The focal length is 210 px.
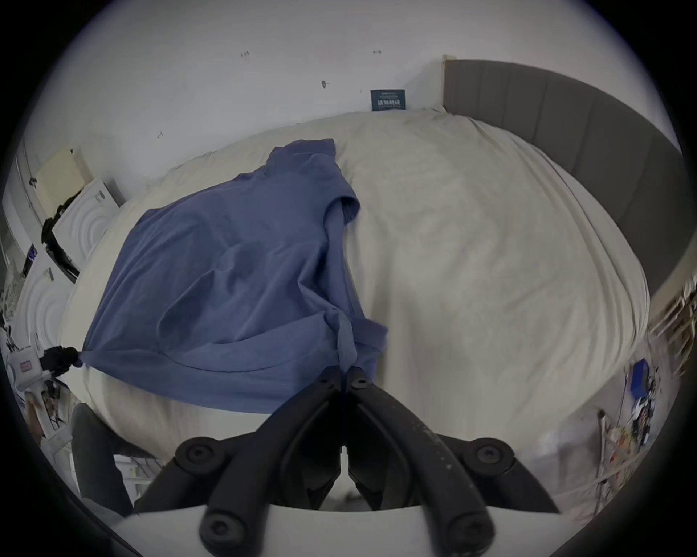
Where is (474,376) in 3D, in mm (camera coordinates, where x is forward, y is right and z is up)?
(137, 104, -80)

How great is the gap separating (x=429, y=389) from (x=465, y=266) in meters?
0.13

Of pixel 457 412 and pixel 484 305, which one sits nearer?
pixel 457 412

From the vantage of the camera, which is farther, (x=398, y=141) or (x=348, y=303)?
(x=398, y=141)

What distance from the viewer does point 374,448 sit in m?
0.06

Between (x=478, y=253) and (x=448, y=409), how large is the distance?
168 millimetres

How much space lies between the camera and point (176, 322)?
0.18 meters

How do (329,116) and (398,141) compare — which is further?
(329,116)

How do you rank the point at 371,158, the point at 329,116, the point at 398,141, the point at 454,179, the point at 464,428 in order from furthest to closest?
the point at 329,116 > the point at 398,141 > the point at 371,158 > the point at 454,179 > the point at 464,428

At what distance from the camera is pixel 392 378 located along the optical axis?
0.487ft

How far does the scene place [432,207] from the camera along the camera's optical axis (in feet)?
0.84

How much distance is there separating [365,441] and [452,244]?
216mm

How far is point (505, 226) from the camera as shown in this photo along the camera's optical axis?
223 mm

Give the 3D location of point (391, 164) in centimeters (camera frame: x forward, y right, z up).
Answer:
(33.5, 7.8, 20.9)

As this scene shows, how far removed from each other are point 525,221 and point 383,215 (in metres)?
0.22

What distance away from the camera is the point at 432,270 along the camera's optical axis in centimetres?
20.1

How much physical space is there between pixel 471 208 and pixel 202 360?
1.239 ft

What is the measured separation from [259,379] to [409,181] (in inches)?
13.07

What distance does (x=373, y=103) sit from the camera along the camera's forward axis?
78.6 centimetres

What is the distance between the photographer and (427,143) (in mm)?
388

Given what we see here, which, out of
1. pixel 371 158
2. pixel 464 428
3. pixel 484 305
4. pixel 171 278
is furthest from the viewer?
pixel 371 158

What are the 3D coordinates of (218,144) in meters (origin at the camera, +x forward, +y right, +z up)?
(0.821, -0.714, 0.736)

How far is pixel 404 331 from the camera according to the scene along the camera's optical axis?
0.17 metres
